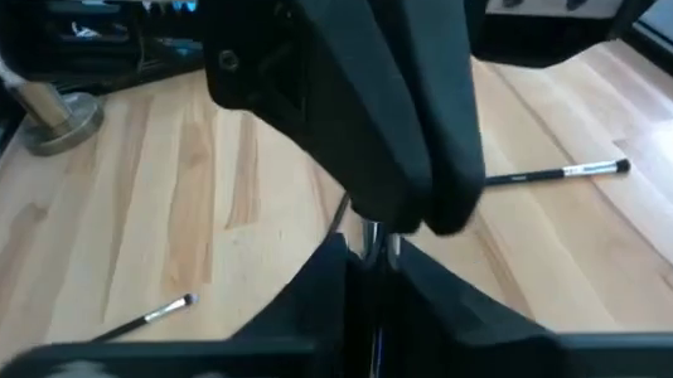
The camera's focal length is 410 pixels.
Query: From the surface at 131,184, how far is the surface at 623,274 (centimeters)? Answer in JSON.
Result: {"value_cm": 42.9}
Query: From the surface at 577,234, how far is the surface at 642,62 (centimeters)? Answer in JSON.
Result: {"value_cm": 23.3}
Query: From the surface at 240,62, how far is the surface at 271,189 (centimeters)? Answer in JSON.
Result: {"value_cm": 28.4}
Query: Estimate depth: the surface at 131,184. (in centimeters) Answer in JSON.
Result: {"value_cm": 41.5}
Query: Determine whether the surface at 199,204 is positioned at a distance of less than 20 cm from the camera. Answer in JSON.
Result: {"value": false}
